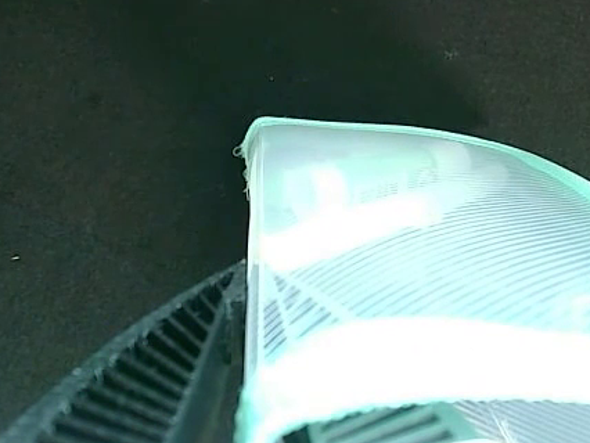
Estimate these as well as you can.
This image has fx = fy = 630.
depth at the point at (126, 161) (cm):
20.4
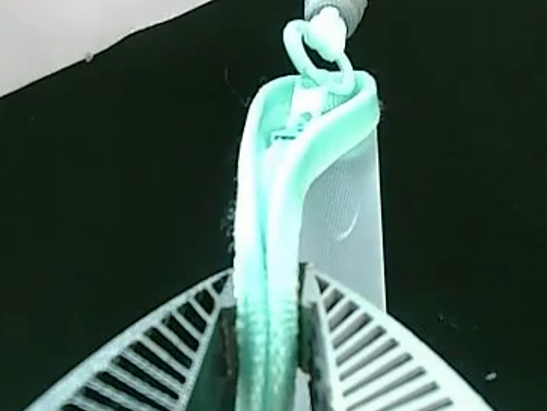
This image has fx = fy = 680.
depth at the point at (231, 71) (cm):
52.1
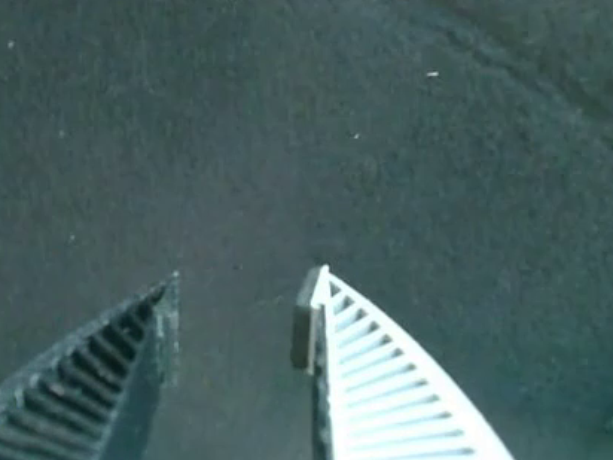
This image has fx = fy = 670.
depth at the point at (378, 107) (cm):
18.9
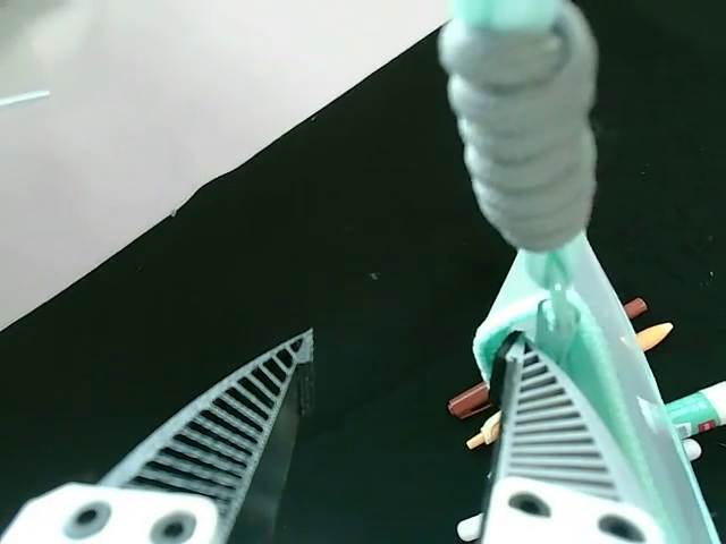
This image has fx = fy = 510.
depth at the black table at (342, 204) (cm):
40.0
